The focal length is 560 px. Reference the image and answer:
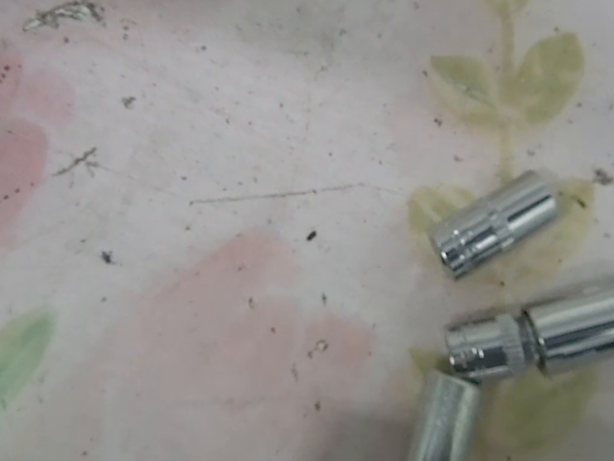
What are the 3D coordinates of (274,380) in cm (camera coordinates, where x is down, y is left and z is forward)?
(3.0, 0.6, 12.5)

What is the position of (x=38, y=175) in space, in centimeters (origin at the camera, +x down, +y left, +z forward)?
(-1.3, 6.5, 14.4)

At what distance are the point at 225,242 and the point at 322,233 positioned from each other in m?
0.023

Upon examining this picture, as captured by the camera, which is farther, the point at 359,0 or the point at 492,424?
the point at 359,0

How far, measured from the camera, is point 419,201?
125 mm

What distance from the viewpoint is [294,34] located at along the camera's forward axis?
13.9 centimetres

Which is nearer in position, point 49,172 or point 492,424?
point 492,424

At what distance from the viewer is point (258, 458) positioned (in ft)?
0.402

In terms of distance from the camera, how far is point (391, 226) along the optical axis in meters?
0.126

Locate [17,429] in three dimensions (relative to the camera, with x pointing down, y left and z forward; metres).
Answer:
(0.040, 0.063, 0.134)

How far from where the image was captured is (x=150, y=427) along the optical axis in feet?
0.420

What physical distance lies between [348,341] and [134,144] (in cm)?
6.9

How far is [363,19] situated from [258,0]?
2.8cm

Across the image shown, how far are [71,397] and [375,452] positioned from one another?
0.069 m

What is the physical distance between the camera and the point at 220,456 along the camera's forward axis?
0.124 meters

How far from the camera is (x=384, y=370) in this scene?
0.121 m

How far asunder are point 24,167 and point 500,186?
116 mm

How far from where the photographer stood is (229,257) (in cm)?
13.1

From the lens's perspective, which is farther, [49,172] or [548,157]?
[49,172]

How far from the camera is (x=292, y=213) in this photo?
0.130 meters

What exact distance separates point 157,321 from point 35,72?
0.070 m
